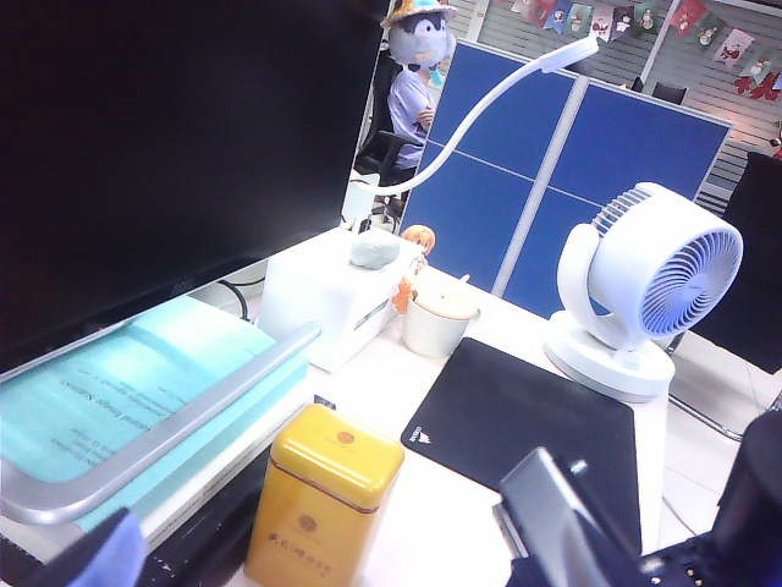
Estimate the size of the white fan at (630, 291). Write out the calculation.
True span ≈ 30.2 cm
Opposite edges: (578, 379), (685, 200)
Apparent span = √((685 − 578)² + (379 − 200)²) = 209 px
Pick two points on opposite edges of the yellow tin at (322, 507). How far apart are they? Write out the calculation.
True span ≈ 8.3 cm
Opposite edges: (264, 485), (374, 527)
Apparent span = √((374 − 264)² + (527 − 485)²) = 118 px
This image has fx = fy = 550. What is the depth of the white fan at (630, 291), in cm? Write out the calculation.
Depth = focal length × true span ÷ apparent span = 550 × 30.2 ÷ 209 = 79.5 cm
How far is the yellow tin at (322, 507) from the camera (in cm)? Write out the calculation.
Depth = focal length × true span ÷ apparent span = 550 × 8.3 ÷ 118 = 38.7 cm
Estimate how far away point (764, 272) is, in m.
2.334
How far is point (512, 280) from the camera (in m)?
2.745
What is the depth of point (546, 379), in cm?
83.1
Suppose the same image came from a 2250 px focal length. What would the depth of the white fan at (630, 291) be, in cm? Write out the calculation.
Depth = focal length × true span ÷ apparent span = 2250 × 30.2 ÷ 209 = 325.1 cm
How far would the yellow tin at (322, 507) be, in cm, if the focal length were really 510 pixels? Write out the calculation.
Depth = focal length × true span ÷ apparent span = 510 × 8.3 ÷ 118 = 35.9 cm
